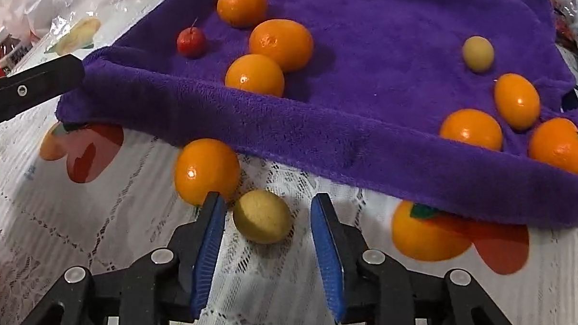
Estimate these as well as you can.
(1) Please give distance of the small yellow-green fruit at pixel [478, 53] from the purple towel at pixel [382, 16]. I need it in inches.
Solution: 3.7 inches.
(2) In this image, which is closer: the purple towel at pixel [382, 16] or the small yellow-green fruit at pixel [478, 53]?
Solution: The small yellow-green fruit.
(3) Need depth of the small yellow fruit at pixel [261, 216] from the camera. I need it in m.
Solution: 0.115 meters.
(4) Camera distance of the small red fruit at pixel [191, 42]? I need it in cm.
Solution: 20.6 centimeters.
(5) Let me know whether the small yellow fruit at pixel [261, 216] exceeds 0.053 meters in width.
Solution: No.
